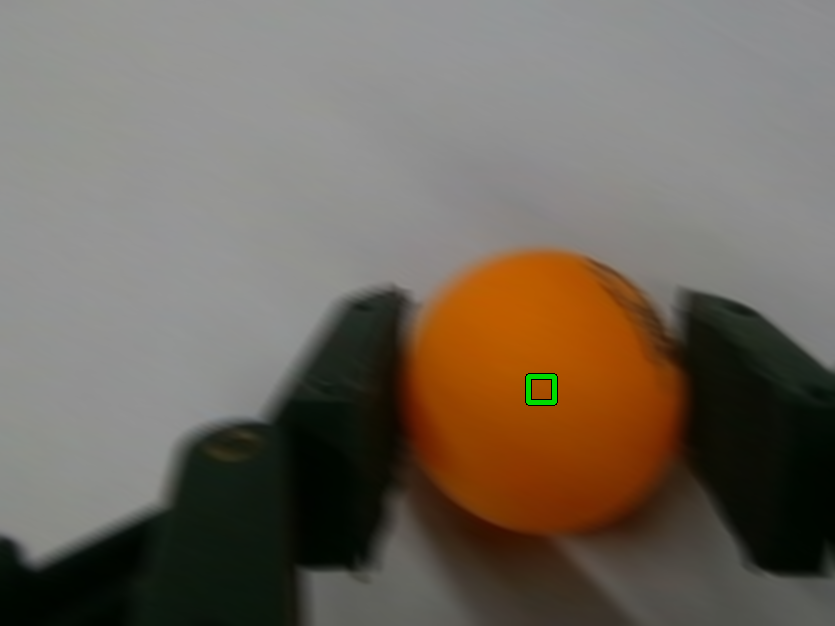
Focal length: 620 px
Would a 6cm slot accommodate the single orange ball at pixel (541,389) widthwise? yes
